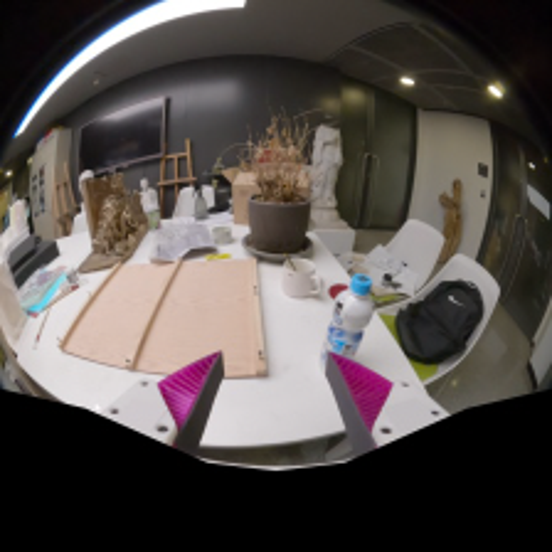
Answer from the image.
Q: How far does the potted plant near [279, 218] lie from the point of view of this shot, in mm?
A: 676 millimeters.
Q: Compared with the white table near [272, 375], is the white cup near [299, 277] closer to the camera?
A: No.
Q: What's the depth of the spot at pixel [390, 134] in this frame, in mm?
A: 2669 millimeters.
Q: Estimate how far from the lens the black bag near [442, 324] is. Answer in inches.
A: 26.5 inches.
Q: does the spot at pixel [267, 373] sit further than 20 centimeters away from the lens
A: Yes.
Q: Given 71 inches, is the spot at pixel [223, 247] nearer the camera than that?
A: Yes.
